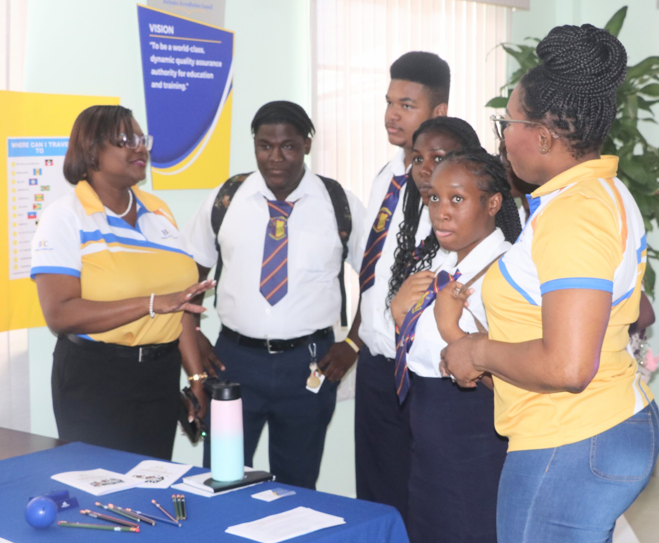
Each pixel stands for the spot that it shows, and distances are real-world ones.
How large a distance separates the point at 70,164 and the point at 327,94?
1.71 meters

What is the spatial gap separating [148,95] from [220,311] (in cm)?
108

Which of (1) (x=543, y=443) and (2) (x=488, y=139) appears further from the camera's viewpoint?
(2) (x=488, y=139)

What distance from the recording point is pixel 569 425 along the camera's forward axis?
140 cm

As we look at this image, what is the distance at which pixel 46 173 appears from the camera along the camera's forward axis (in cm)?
302

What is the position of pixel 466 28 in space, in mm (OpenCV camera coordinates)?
(830, -1475, 4520)

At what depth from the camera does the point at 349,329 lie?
12.6 ft

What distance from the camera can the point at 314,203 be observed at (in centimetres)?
303

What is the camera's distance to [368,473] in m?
2.61

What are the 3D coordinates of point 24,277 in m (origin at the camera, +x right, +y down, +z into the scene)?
(-1.24, 0.02, 3.00)

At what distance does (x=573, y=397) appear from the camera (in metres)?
1.40

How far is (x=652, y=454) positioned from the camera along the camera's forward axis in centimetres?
142

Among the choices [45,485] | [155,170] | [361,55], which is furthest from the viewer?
[361,55]

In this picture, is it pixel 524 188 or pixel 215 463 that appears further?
pixel 524 188

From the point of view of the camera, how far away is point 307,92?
3900 mm

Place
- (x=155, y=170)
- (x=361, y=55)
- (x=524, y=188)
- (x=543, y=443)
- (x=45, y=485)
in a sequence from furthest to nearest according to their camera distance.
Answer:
(x=361, y=55)
(x=155, y=170)
(x=524, y=188)
(x=45, y=485)
(x=543, y=443)

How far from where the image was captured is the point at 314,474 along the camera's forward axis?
3023 mm

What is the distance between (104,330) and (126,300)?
0.12m

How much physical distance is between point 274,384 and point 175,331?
45cm

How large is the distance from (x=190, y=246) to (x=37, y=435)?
1.03 m

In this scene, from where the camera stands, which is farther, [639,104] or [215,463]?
[639,104]

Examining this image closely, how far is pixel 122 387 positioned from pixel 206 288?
0.47m

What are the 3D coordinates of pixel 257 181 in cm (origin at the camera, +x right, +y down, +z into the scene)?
(-29, -37, 301)
